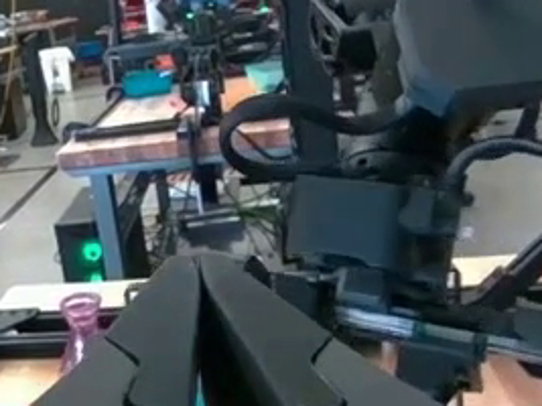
<question>Of the spot at x=9, y=165 and the spot at x=130, y=63, is the latter farther from the camera? (yes/no)</question>
<answer>No</answer>
<question>From this vantage point, how far off is the spot at x=423, y=307 (cm)? Reply in plain English.</question>
<answer>30 cm.</answer>
<question>I need the actual distance from the spot at x=130, y=63 to the spot at x=151, y=59, not the on-screen one. (in cm) Reply in plain English.</question>
<answer>roughly 14 cm</answer>
<question>Work out how far the spot at x=78, y=392 is from the camera's viewpoint. (in cm) Reply in plain English.</question>
<answer>6 cm from the camera.</answer>
